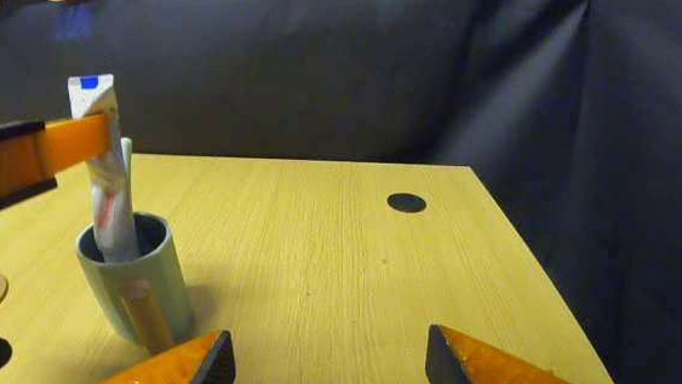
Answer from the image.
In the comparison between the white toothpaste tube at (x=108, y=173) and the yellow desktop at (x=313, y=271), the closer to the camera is the white toothpaste tube.
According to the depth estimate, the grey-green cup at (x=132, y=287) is 0.212 m from the camera.
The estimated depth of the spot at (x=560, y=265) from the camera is 0.744 m.
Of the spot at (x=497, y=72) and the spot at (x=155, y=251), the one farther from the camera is the spot at (x=497, y=72).
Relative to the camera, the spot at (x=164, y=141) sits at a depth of 0.619 m.
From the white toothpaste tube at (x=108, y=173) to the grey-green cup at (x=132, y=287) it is 0.083 m.
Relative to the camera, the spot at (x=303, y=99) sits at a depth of 0.603 m.
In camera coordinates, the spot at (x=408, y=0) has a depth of 0.528 m.
